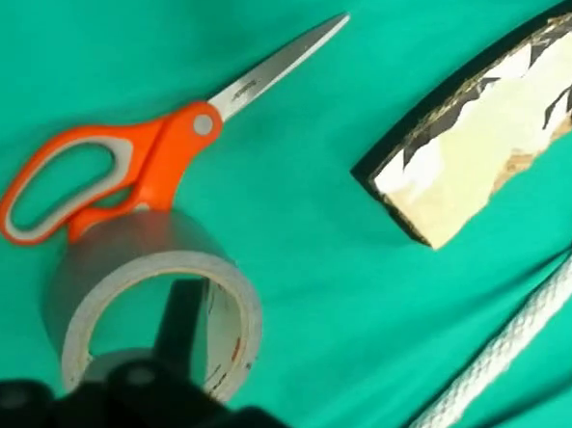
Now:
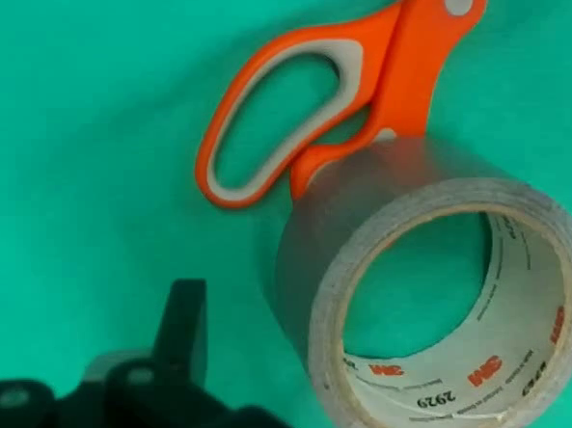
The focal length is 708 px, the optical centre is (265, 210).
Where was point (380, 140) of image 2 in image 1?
[138, 209]
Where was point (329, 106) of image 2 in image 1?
[104, 181]
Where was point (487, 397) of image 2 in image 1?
hidden
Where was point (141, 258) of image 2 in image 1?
out of view
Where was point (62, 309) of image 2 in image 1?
out of view
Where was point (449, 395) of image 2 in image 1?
hidden
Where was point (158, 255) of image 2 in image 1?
out of view
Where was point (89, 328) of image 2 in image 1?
out of view
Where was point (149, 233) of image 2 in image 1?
out of view
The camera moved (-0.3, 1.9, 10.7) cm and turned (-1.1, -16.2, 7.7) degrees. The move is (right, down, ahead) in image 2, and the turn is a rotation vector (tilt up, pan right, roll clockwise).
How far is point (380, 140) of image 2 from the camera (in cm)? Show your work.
In image 1: (138, 209)
Lens distortion: small
Without the rotation = (138, 209) rotated by (1.1, 16.2, -7.7) degrees = (339, 199)
Parallax in y = 199 - 140 = 59 px
Pixels from centre = 199 - 210 = -11 px
Depth = (focal length * move down - pixels from centre * move ahead) / parallax = (708 * 1.9 - (-11) * 10.7) / 59 = (1345.2 - (-117.7)) / 59 = 1462.9 / 59 = 24.8 cm
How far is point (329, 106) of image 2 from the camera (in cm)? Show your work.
In image 1: (104, 181)
Lens distortion: small
Without the rotation = (104, 181) rotated by (1.1, 16.2, -7.7) degrees = (303, 176)
Parallax in y = 176 - 106 = 70 px
Pixels from centre = 176 - 210 = -34 px
Depth = (focal length * move down - pixels from centre * move ahead) / parallax = (708 * 1.9 - (-34) * 10.7) / 70 = (1345.2 - (-363.8)) / 70 = 1709 / 70 = 24.4 cm
